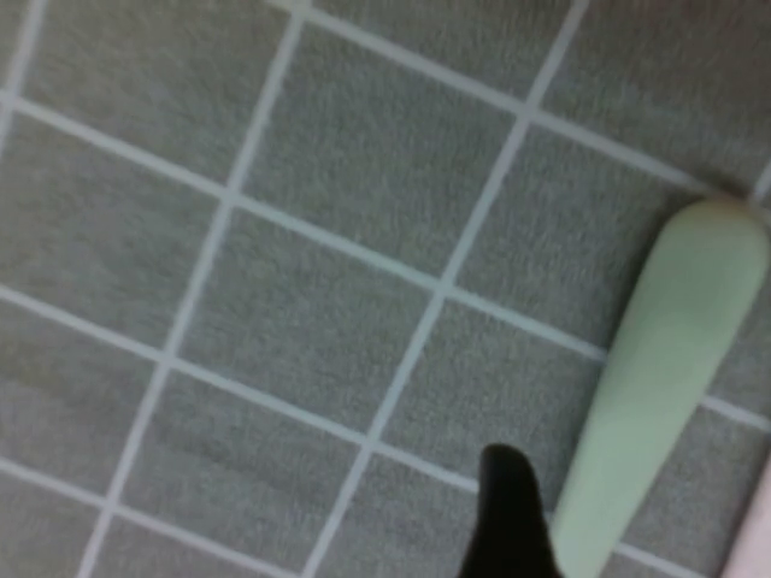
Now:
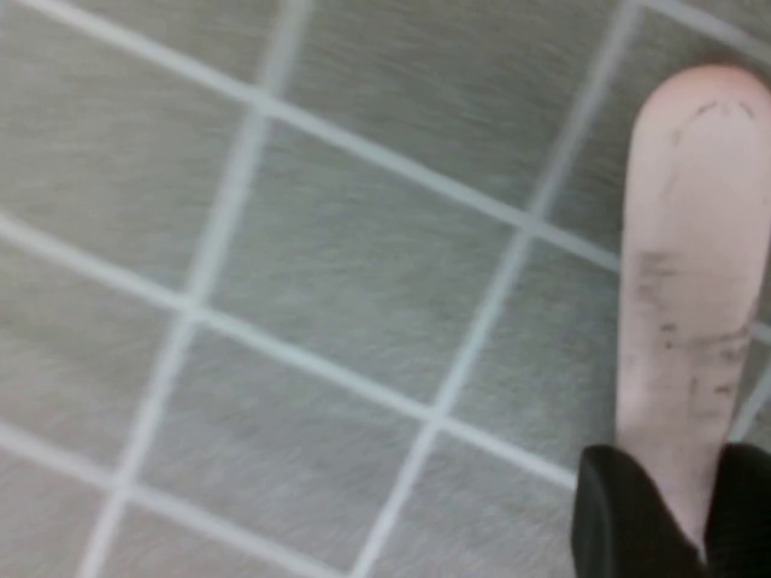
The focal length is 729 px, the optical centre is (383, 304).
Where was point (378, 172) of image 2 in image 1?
[530, 338]
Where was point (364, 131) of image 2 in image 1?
[520, 308]
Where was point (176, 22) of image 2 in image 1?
[372, 230]
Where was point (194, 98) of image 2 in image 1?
[383, 285]
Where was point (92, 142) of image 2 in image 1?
[298, 319]
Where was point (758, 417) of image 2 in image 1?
out of view
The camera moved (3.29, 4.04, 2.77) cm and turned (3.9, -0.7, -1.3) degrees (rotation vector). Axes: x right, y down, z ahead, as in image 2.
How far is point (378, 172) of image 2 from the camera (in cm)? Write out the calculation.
Match in image 1: (530, 338)
Lens distortion: small
Without the rotation = (530, 338) rotated by (-3.9, 0.7, 1.3) degrees = (539, 392)
Shift in y = 392 - 172 = 220 px
Pixels from centre = 392 - 304 = 88 px
Depth = (focal length · move down - pixels from centre · move ahead) / shift = (729 · 4.04 - 88 · 2.77) / 220 = (2945.16 - 243.76) / 220 = 2701.4 / 220 = 12.3 cm
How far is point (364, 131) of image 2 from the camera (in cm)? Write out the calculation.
Match in image 1: (520, 308)
Lens distortion: small
Without the rotation = (520, 308) rotated by (-3.9, 0.7, 1.3) degrees = (529, 361)
Shift in y = 361 - 131 = 230 px
Pixels from centre = 361 - 304 = 57 px
Depth = (focal length · move down - pixels from centre · move ahead) / shift = (729 · 4.04 - 57 · 2.77) / 230 = (2945.16 - 157.89) / 230 = 2787.27 / 230 = 12.1 cm
